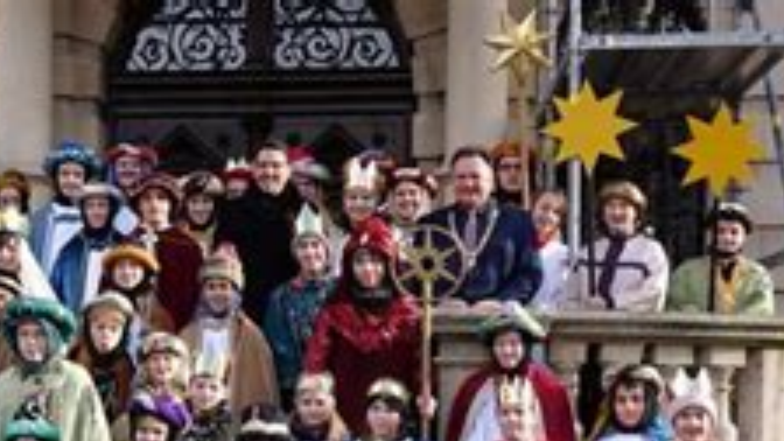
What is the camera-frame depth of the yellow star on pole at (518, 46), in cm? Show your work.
Opposite edges: (490, 50), (547, 33)
Actual size across the line of sight ≈ 27.8 cm
Apparent size = √((547 - 490)² + (50 - 33)²) = 59 px
Focal length ≈ 2000 px
Depth = focal length × actual size / apparent size = 2000 × 27.8 / 59 = 942.4 cm
